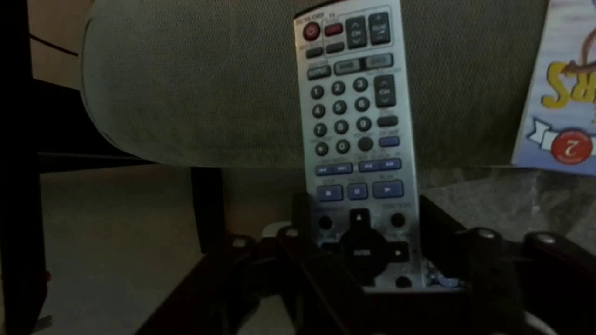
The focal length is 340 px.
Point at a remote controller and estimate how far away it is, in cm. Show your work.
Location: (348, 34)
Opposite edges: (304, 151), (412, 142)
Apparent size = √((412 - 304)² + (151 - 142)²) = 108 px
Physical size ≈ 5.1 cm
Depth = focal length × physical size / apparent size = 340 × 5.1 / 108 = 16.1 cm
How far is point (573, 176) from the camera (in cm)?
36.4
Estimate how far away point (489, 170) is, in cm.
38.3
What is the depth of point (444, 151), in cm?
31.3
